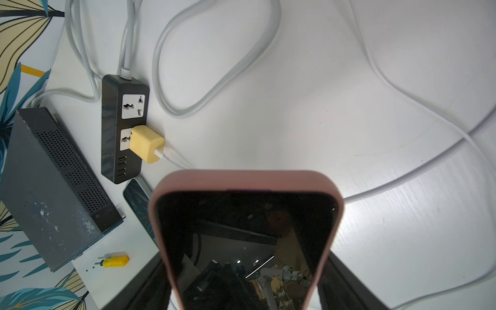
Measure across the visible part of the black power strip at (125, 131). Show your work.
Physical size ≈ 15.8 cm
Edges: (125, 79), (125, 180)
Size in the image = 180 - 79 = 101 px
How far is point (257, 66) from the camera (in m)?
0.20
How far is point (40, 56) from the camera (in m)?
0.35
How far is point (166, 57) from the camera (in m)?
0.24
